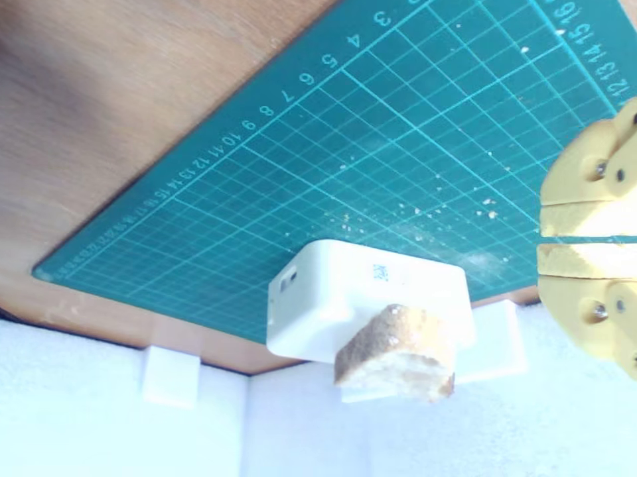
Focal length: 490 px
**Question:** In the actual world, the block at (348,292) is how far from point (418,23)?
**Answer:** 195 millimeters.

**Question:** Please tell me whether the block at (348,292) or point (341,99) is farther from the camera.
**Answer:** The block at (348,292).

**Question:** Does point (418,23) lie beyond 300 millimeters of the camera? (Y/N)
**Answer:** N.

**Question:** How far from the camera would you say point (433,121) is?
**Answer:** 269 millimeters.

